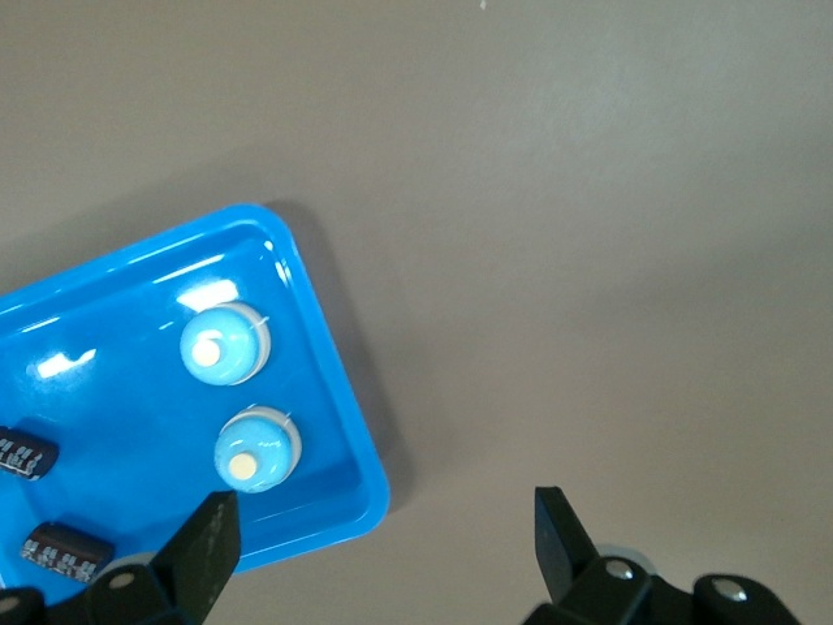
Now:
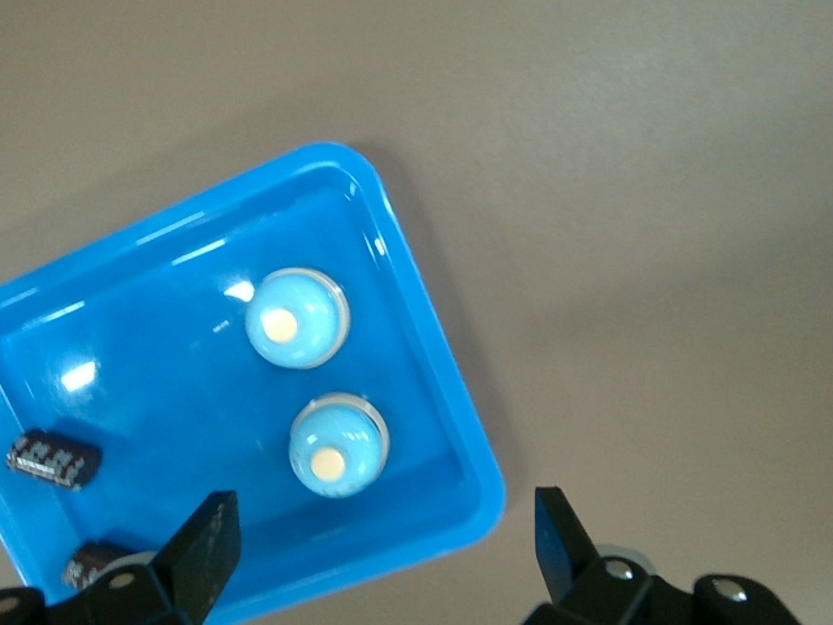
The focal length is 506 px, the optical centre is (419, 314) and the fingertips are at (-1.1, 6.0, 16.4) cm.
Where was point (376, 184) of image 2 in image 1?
[289, 240]
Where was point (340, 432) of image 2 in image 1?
[255, 441]
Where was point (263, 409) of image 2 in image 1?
[195, 417]
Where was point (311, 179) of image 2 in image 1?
[237, 231]
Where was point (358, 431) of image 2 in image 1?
[271, 440]
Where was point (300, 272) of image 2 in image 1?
[228, 307]
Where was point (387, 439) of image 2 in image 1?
[298, 445]
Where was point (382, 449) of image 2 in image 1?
[292, 455]
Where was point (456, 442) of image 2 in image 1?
[352, 451]
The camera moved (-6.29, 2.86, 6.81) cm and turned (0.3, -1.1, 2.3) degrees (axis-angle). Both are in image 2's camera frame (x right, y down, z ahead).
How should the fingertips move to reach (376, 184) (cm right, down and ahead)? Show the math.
In image 1: (289, 240)
Lens distortion: small
Corrected for the turn = (289, 240) rotated by (-0.3, 1.1, -2.3) degrees = (297, 248)
Disparity in x = 297 - 376 = -79 px
Pixels from centre = 297 - 419 = -122 px
Depth = (focal length * move right - pixels from centre * move ahead) / disparity = (506 * (-6.29) - (-122) * 6.81) / (-79) = (-3182.74 - (-830.82)) / (-79) = -2351.92 / (-79) = 29.8 cm
Right of the camera = (x - centre x) * depth / focal length = (376 - 419) * 29.8 / 506 = -2.5 cm
Down from the camera = (y - centre y) * depth / focal length = (184 - 314) * 29.8 / 506 = -7.7 cm
Offset = (right, down, depth) - fingertips = (-2.5, -7.7, 29.8) - (-1.1, 6.0, 16.4) = (-1.4, -13.7, 13.4) cm
If I closed now, would that point be between the fingertips? no
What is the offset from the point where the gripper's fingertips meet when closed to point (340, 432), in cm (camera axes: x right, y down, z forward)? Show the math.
In image 1: (255, 441)
Lens distortion: small
Corrected for the turn = (255, 441) rotated by (-0.3, 1.1, -2.3) degrees = (271, 449)
Disparity in x = 271 - 340 = -69 px
Pixels from centre = 271 - 419 = -148 px
Depth = (focal length * move right - pixels from centre * move ahead) / disparity = (506 * (-6.29) - (-148) * 6.81) / (-69) = (-3182.74 - (-1007.88)) / (-69) = -2174.86 / (-69) = 31.5 cm
Right of the camera = (x - centre x) * depth / focal length = (340 - 419) * 31.5 / 506 = -4.9 cm
Down from the camera = (y - centre y) * depth / focal length = (432 - 314) * 31.5 / 506 = 7.3 cm
Offset = (right, down, depth) - fingertips = (-4.9, 7.3, 31.5) - (-1.1, 6.0, 16.4) = (-3.8, 1.3, 15.1) cm
If I closed now, would that point be between the fingertips? no
